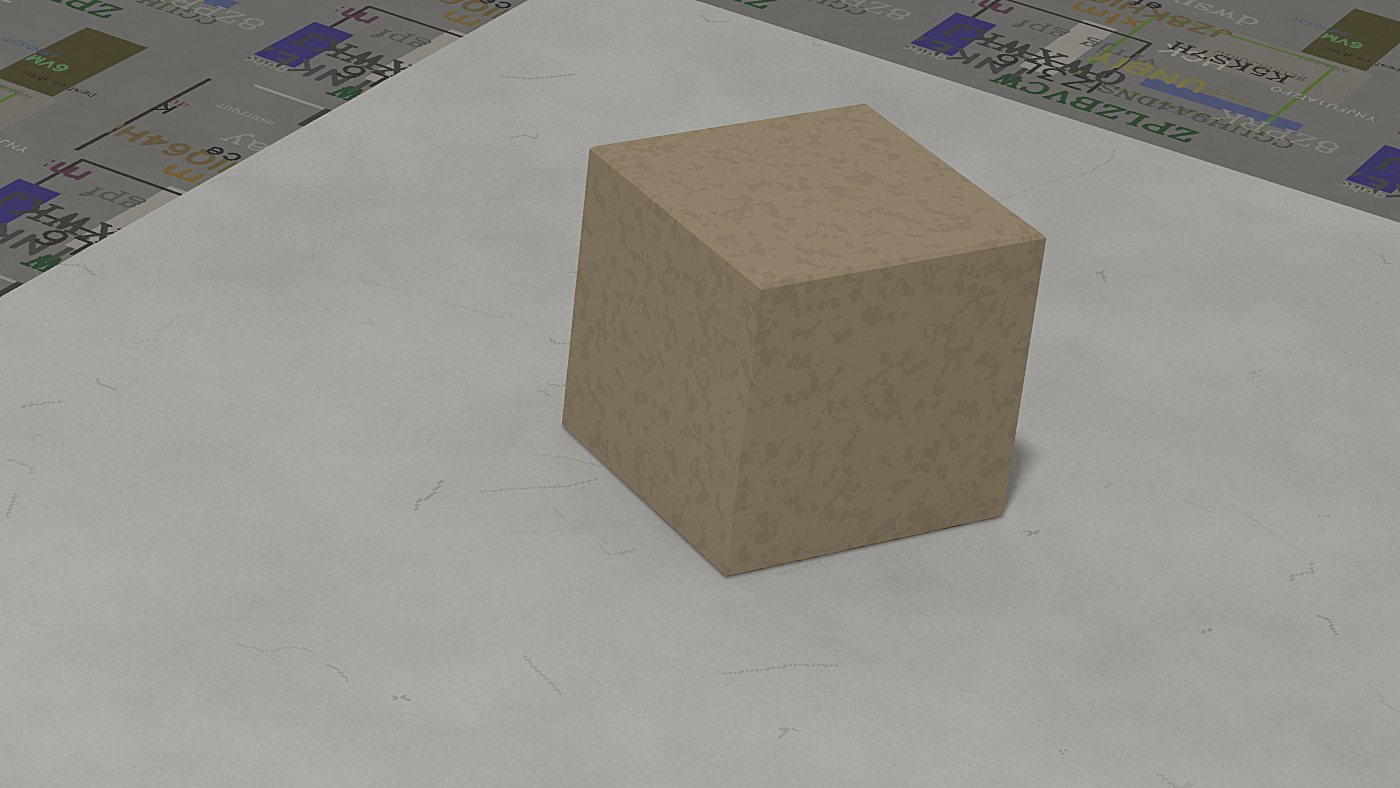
Input: Depth-wise, how much farther is the spot at pixel column 577, row 229 than the box at column 799, row 335, in metres? Roughly is fine.
Output: 0.15 metres.
Input: Quick one: depth of the spot at pixel column 265, row 653, in metres? Roughly is fine.
Output: 0.78 metres.
Input: what depth is the spot at pixel column 1237, row 761 at
(Unit: metres) Roughly is fine.
Output: 0.78 metres.
Input: What's the spatial distance between the spot at pixel column 993, row 251 and the spot at pixel column 659, row 242, in metres? Roughly is fine.
Output: 0.06 metres.
